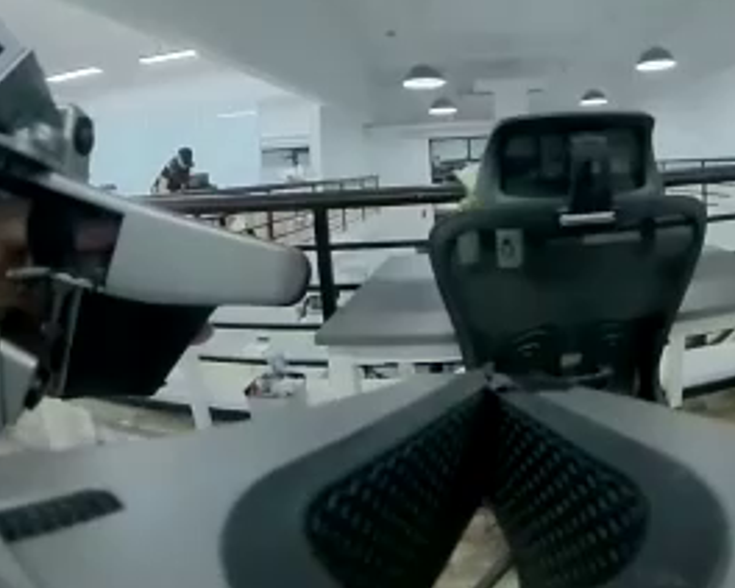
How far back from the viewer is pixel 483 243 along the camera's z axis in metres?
0.68

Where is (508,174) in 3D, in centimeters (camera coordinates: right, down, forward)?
(22.9, -19.3, 64.7)

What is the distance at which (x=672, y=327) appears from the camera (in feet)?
2.27

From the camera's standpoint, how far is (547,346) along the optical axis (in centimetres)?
78.2

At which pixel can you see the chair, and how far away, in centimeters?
(569, 254), 66.4 centimeters

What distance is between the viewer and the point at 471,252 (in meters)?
0.69

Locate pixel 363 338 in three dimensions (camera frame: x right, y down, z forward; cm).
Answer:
(-0.9, 9.0, 88.7)

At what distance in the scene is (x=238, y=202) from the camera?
1757 mm

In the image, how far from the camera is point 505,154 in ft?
2.07

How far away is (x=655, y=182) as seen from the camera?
595 millimetres

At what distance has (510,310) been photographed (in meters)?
0.75

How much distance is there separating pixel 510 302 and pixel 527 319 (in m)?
0.05

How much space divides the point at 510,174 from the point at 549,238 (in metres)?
0.13
